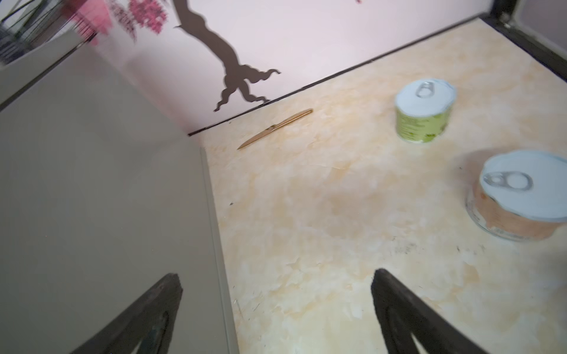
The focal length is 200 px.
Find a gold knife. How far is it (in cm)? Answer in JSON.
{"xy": [306, 112], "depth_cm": 49.3}
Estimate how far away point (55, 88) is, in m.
0.26
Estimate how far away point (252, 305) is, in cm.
31.4
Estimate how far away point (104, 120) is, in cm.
30.4
